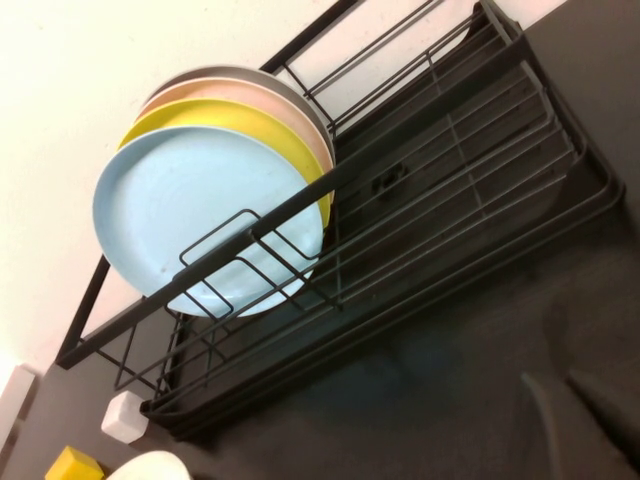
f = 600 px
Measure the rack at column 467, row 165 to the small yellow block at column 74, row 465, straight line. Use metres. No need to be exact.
roughly 0.46 m
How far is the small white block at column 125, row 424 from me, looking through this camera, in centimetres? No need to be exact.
roughly 59 cm
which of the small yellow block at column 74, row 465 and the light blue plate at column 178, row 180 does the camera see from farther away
the small yellow block
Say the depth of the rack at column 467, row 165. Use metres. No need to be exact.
roughly 0.52 m
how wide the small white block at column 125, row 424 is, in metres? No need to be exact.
roughly 0.04 m
